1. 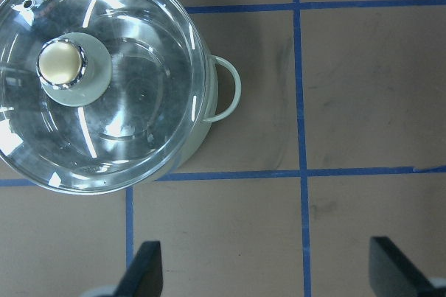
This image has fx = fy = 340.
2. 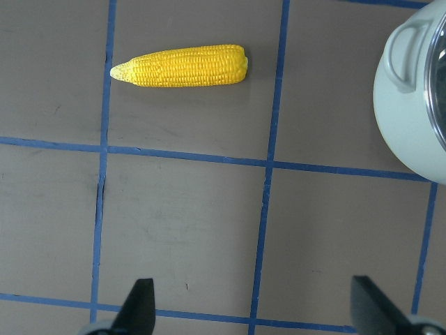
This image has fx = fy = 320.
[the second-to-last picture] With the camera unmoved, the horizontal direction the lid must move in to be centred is right.
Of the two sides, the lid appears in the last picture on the right.
